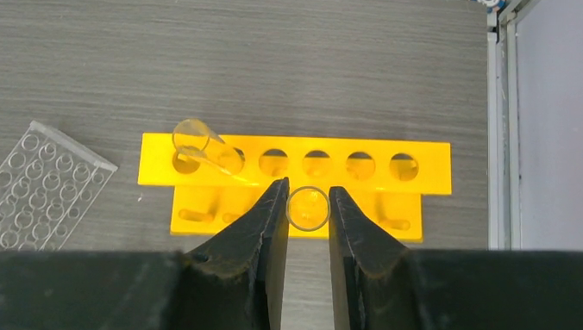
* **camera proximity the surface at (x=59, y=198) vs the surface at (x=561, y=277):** surface at (x=561, y=277)
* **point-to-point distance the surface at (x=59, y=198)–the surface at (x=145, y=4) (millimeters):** 215
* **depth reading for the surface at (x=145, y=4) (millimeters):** 401
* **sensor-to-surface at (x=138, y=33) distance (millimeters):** 396
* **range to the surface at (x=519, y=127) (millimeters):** 403
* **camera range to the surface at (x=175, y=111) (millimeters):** 380
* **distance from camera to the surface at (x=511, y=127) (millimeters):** 403
